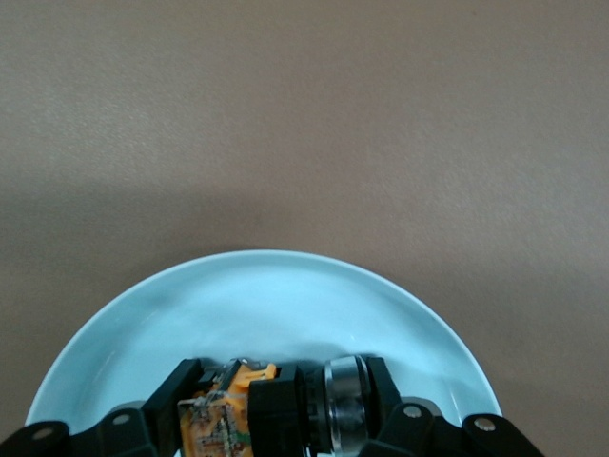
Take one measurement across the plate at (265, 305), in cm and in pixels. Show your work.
True size ≈ 14.4 cm
Edge pixels: (68, 343), (456, 335)
Apparent size = sqrt((456 - 68)^2 + (343 - 335)^2) = 388 px
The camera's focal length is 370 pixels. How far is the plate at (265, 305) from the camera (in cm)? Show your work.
Distance = focal length * true size / apparent size = 370 * 14.4 / 388 = 13.7 cm
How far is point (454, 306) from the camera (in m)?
0.154
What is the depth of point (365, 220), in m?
0.152
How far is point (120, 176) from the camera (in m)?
0.150
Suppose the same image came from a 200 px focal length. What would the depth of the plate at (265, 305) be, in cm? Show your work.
Distance = focal length * true size / apparent size = 200 * 14.4 / 388 = 7.4 cm
